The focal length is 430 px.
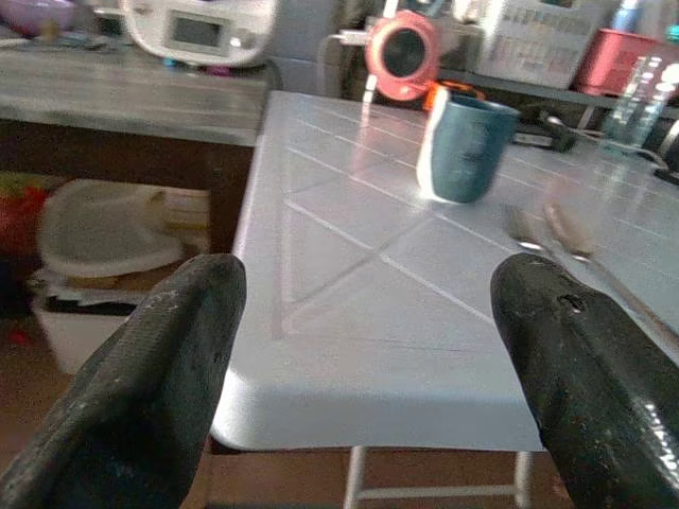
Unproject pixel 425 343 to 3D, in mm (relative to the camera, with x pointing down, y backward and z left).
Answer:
(46, -225, -43)

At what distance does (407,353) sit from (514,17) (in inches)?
33.28

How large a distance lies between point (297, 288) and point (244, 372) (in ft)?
0.25

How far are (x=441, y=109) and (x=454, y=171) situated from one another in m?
0.06

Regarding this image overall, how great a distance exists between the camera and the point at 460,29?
2.764 ft

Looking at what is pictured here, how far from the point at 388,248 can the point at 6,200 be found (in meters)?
1.17

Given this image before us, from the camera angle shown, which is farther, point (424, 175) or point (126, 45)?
point (126, 45)

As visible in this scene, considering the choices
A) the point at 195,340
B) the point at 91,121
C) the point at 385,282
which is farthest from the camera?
the point at 91,121

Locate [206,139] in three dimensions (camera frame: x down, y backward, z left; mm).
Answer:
(-149, -549, 177)

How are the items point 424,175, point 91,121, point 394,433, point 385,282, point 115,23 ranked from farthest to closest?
point 115,23 → point 91,121 → point 424,175 → point 385,282 → point 394,433

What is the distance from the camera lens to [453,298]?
0.28 m

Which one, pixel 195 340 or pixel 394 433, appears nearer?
pixel 195 340

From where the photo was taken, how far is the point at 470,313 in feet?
0.86

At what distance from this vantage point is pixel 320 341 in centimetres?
21.0

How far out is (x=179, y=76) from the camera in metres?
0.79

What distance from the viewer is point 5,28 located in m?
0.89

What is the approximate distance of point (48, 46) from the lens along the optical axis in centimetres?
83.9

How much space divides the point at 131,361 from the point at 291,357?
138 mm

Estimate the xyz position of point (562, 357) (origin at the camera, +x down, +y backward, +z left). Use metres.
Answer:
(0.017, -0.072, -0.037)

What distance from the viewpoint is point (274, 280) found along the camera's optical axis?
0.25 meters

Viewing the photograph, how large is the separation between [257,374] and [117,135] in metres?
0.49

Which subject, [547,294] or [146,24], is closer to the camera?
[547,294]

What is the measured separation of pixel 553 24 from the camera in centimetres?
83.2
